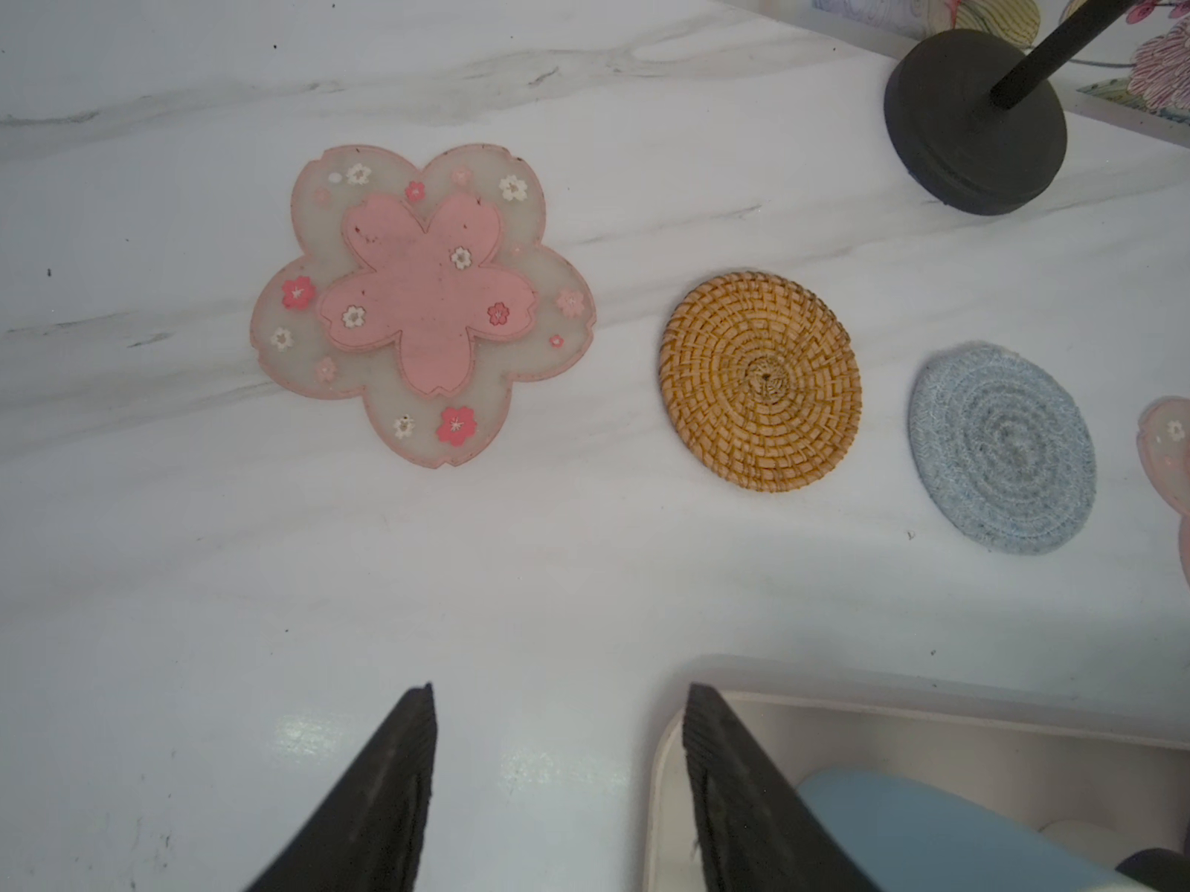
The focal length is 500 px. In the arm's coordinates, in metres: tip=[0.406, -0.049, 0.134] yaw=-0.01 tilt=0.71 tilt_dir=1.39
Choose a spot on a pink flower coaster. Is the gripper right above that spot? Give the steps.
Pink flower coaster: pixel (423, 308)
Spot straight below the gripper: (514, 633)
Gap right in the image ≈ -0.045 m
Gap up in the image ≈ 0.137 m
Image right, in the arm's axes = (cos(yaw), sin(yaw)) = (cos(-0.01), sin(-0.01)) = (1.000, -0.010)
Image up, in the arm's axes = (-sin(yaw), cos(yaw)) = (0.010, 1.000)
Move = gap right × image right + gap up × image up = -0.045 × (1.000, -0.010) + 0.137 × (0.010, 1.000) = (-0.044, 0.137) m
Target = tip + move = (0.406, -0.049) + (-0.044, 0.137) = (0.362, 0.088) m
Distance to move = √((-0.044)² + 0.137²) = 0.144 m
Lined up (within 0.02 m)? 0.144 ≥ 0.02, so no
